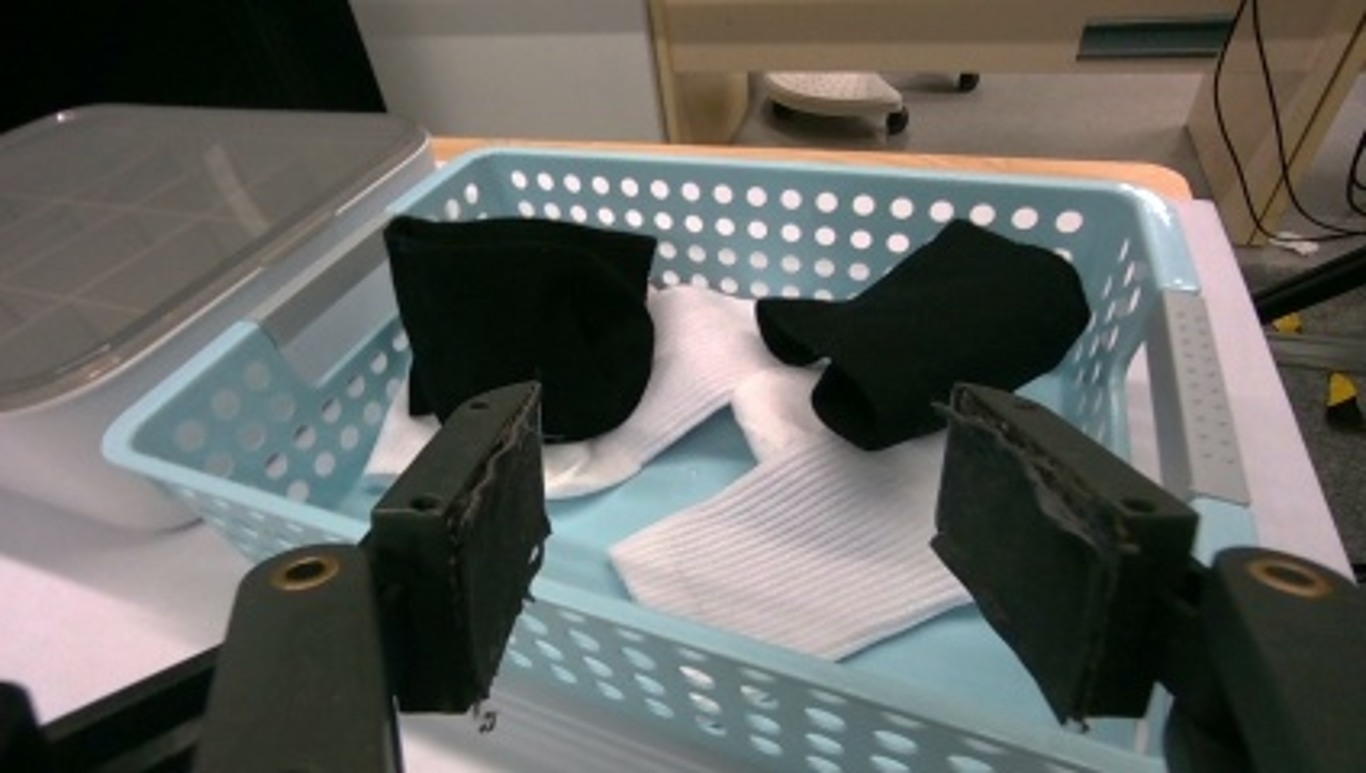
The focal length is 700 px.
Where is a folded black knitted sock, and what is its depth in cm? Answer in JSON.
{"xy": [526, 330], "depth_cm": 25.0}
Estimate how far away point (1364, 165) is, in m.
1.358
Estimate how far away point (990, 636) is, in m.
0.211
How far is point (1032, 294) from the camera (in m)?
0.223
